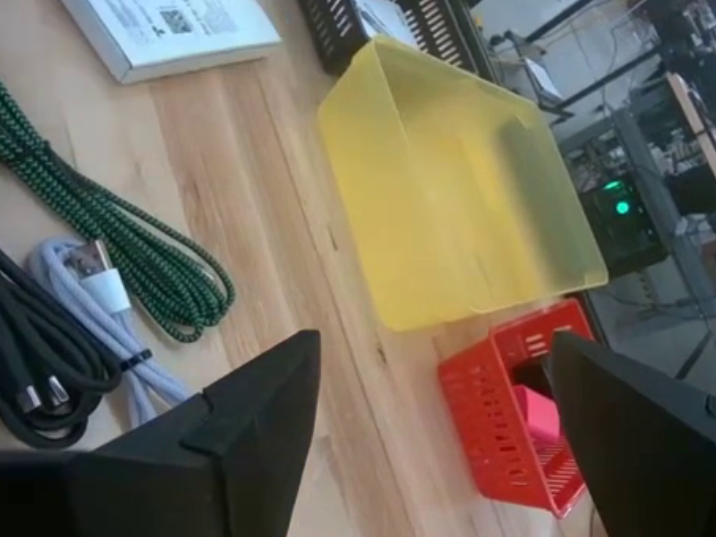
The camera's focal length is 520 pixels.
Which thirds line could the red basket located at (525, 471) reach without crossing the centre of the frame: right or left? Answer: right
If you were aiming the camera, would you swing it right or left to put the yellow bin located at (473, 236) dead centre? Answer: right
